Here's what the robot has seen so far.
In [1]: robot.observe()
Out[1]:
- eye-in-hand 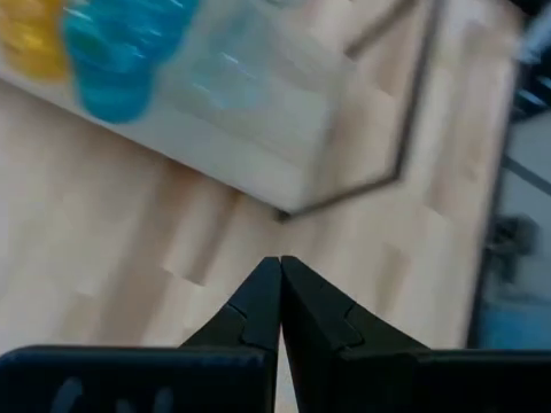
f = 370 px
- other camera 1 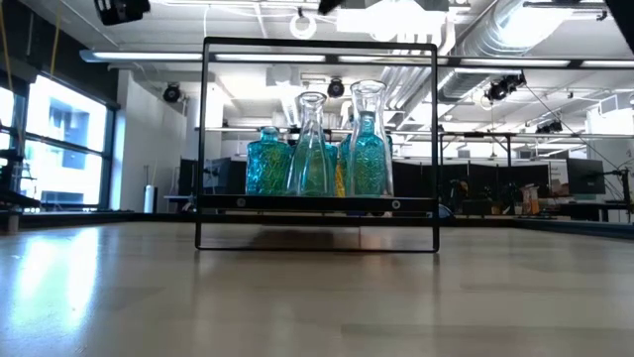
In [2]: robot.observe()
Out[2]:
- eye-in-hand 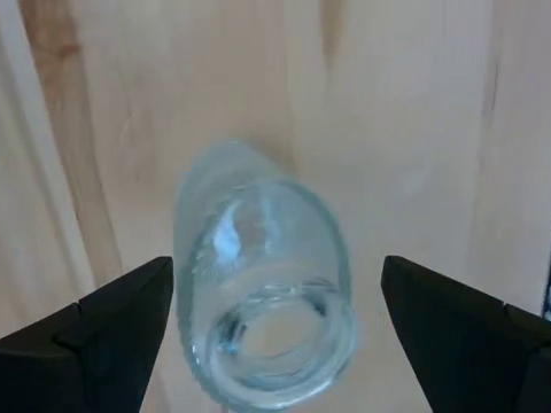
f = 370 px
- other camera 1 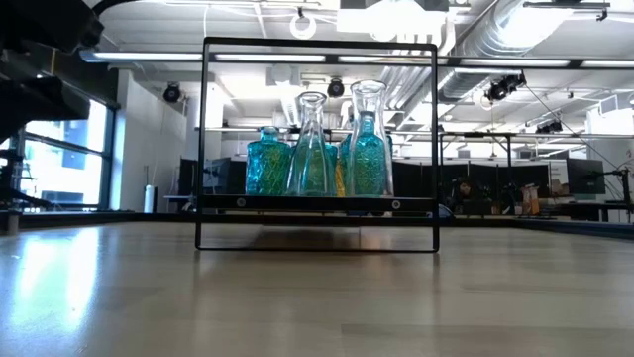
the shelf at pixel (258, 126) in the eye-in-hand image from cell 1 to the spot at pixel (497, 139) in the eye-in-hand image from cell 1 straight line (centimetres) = 39.3
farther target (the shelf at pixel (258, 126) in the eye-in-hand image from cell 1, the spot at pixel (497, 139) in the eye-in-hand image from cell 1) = spot at pixel (497, 139) in the eye-in-hand image from cell 1
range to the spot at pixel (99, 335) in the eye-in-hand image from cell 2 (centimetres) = 6.1
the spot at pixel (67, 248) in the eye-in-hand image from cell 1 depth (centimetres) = 31.7
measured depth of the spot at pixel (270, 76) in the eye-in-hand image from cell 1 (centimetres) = 38.3
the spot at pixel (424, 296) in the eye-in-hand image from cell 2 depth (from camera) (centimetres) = 8.7
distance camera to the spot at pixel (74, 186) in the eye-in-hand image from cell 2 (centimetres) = 13.5
